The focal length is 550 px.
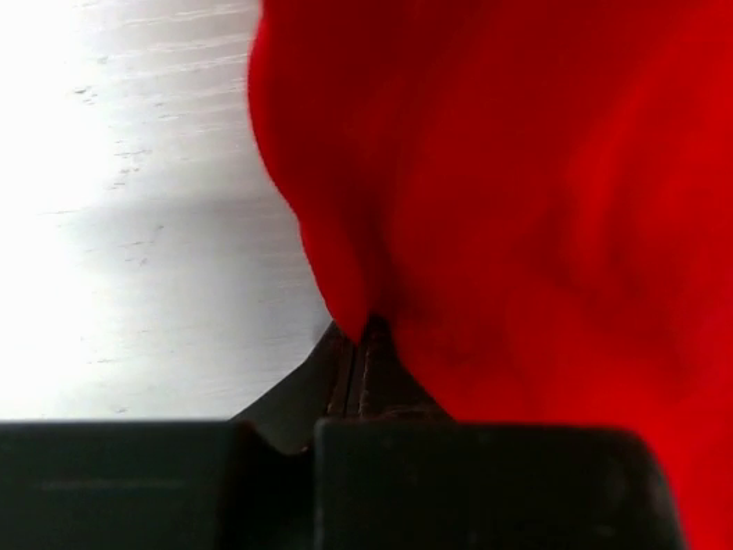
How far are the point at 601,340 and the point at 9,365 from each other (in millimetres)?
161

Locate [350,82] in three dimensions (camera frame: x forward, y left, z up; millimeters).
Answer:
(106, 3, 38)

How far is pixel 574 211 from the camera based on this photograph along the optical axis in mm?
121

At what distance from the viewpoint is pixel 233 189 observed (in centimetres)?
12.0

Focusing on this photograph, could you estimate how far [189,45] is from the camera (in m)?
0.100

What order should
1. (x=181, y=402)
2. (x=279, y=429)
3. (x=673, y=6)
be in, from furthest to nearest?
(x=181, y=402)
(x=673, y=6)
(x=279, y=429)

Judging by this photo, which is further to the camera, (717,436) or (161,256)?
(717,436)

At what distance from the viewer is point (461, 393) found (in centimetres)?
15.6

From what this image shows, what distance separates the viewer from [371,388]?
94 mm

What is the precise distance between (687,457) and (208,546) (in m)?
0.182

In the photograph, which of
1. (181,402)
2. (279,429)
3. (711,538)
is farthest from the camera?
(711,538)

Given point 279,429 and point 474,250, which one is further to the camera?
point 474,250

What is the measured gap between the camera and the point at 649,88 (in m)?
0.106

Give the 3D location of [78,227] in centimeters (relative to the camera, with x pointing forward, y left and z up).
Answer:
(12.3, 6.5, 1.1)

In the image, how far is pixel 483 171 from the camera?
0.115 metres

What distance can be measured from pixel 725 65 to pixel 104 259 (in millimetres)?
139

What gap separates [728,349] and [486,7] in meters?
0.116

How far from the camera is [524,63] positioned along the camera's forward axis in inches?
4.05

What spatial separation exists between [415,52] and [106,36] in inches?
2.23

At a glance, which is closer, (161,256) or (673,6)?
(673,6)

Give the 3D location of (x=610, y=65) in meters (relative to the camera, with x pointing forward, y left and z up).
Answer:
(0.103, -0.047, 0.041)

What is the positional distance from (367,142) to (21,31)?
6.6cm

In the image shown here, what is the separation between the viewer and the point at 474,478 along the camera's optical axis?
0.033 meters
